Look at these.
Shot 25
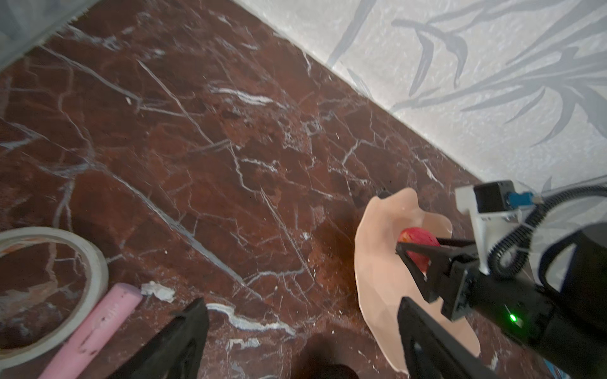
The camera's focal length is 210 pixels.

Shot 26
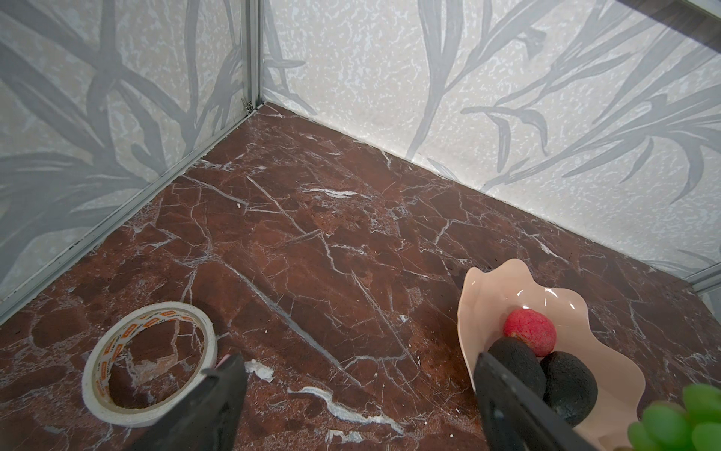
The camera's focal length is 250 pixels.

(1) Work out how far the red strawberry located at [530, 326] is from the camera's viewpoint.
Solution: 322 mm
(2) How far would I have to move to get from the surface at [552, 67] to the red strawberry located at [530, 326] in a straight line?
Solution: 430 mm
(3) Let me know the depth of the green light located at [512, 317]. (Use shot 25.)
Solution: 202 mm
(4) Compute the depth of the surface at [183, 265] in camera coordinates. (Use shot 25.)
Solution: 233 mm
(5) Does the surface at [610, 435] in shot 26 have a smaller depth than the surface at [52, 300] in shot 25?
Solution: nope
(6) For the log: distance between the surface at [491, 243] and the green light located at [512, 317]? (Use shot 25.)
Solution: 65 mm
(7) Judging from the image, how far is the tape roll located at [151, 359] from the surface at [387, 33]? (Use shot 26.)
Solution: 571 mm
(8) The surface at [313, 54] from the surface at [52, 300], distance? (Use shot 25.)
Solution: 540 mm
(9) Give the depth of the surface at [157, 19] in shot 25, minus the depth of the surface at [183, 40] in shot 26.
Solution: -64 mm
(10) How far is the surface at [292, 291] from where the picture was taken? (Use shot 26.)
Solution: 320 mm
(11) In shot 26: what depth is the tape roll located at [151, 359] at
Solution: 238 mm
